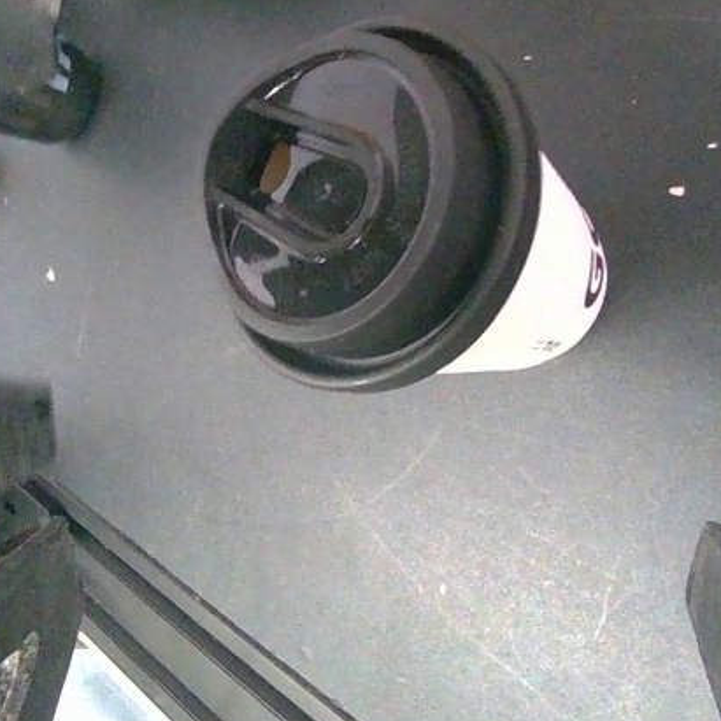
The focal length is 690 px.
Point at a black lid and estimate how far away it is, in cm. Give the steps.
Position in the image: (358, 188)
Opposite edges: (329, 39), (426, 372)
Apparent span = √((426 − 329)² + (372 − 39)²) = 347 px
True span ≈ 7.7 cm
Distance from the camera = focal length × true span / apparent span = 690 × 7.7 / 347 = 15.3 cm
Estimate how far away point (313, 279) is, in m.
0.151
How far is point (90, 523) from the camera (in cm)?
38.0
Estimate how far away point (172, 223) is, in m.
0.372
